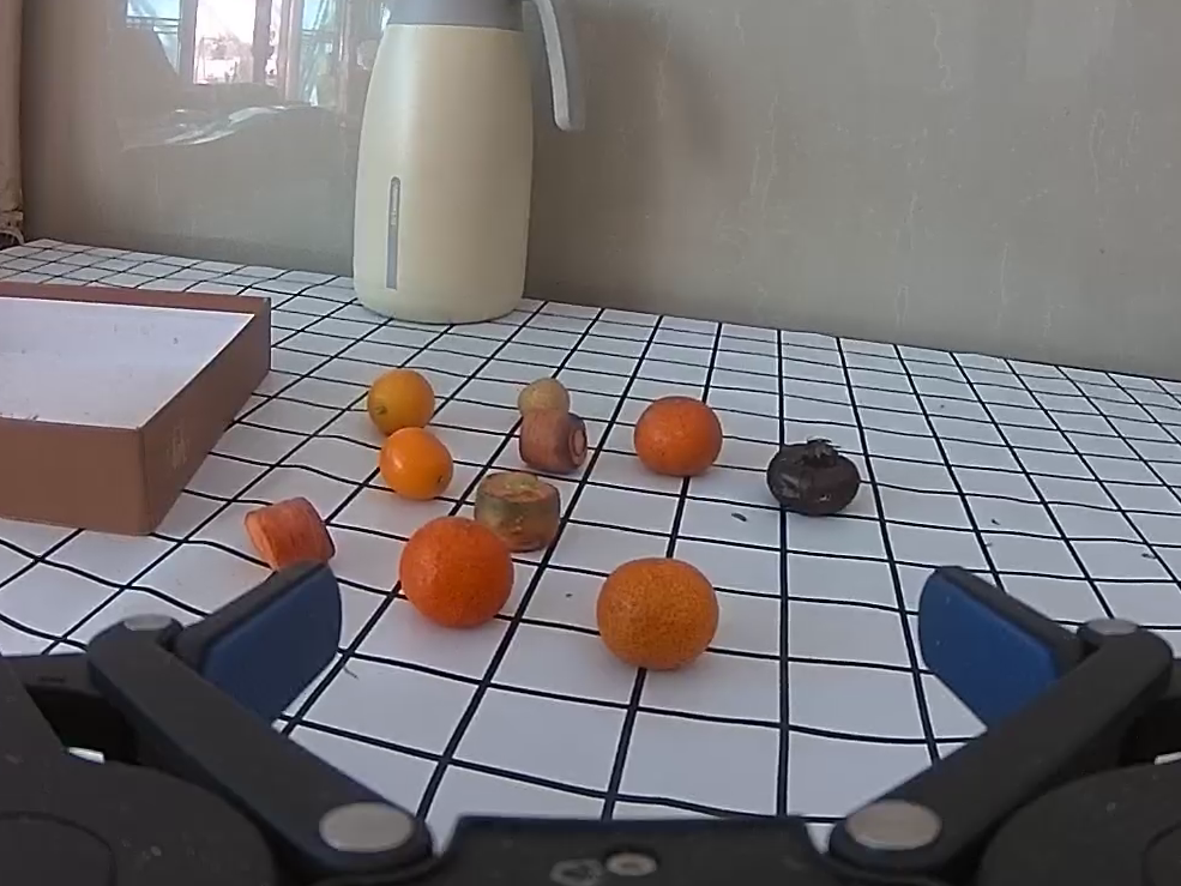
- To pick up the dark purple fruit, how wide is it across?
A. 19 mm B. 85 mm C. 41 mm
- C.
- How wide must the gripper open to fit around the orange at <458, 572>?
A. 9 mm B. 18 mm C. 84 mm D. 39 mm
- D.
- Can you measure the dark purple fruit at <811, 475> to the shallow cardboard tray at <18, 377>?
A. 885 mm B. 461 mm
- B.
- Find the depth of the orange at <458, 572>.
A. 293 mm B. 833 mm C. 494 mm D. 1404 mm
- A.
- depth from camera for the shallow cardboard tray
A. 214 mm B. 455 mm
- B.
